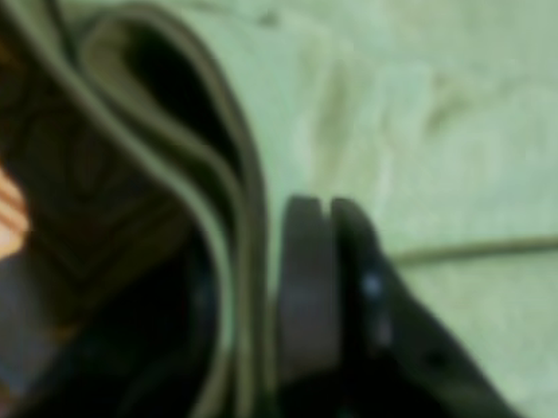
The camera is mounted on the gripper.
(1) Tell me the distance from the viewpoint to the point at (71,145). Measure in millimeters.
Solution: The depth is 121 millimeters.
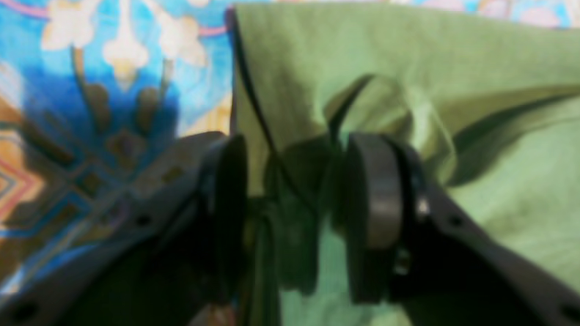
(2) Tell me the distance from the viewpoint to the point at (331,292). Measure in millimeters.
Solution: The depth is 134 millimeters.
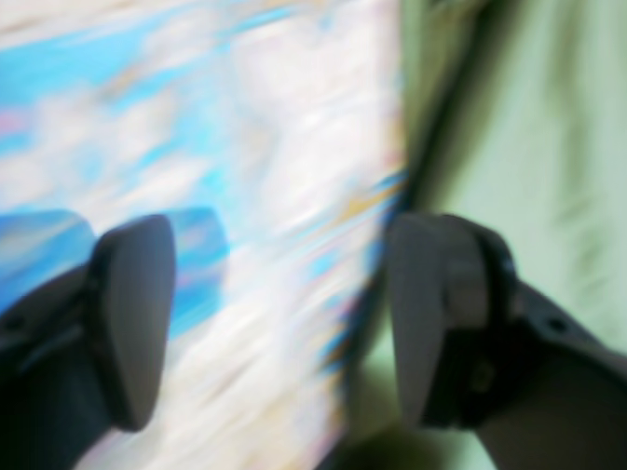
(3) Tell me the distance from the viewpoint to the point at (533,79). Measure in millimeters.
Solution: The depth is 257 millimeters.
